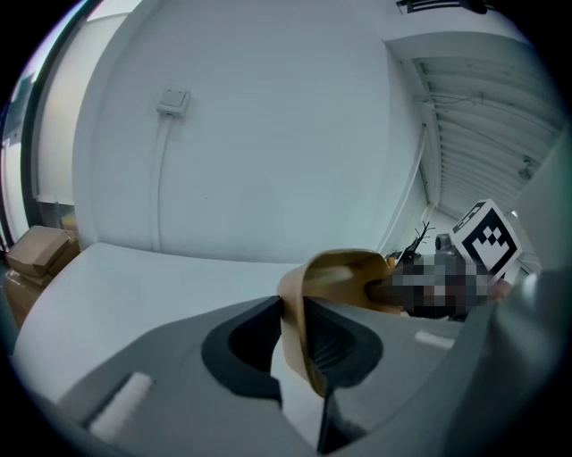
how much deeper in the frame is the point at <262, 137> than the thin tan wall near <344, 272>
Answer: 0.253 m
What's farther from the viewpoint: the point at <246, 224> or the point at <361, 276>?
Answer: the point at <246, 224>
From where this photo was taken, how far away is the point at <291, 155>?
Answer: 0.491 m
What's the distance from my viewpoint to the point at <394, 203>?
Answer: 1.183 m
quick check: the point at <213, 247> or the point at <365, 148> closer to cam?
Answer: the point at <213, 247>
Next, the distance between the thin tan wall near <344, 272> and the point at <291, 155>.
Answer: 0.487 m
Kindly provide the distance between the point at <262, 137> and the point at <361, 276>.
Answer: 0.497 m
